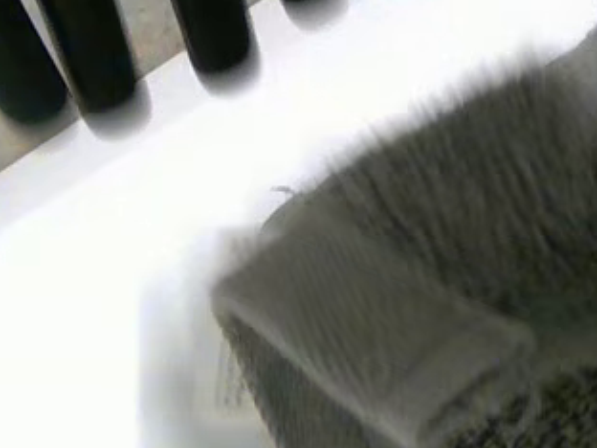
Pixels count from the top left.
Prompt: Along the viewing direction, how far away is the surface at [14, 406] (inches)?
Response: approximately 9.5 inches

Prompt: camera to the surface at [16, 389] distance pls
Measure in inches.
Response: approximately 9.9 inches

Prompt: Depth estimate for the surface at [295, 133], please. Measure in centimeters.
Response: approximately 29.4 centimeters

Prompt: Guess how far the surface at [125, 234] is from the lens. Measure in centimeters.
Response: approximately 30.7 centimeters

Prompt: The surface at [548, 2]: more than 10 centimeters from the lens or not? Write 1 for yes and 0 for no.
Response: 1

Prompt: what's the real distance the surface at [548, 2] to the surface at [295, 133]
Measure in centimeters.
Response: approximately 10.3 centimeters

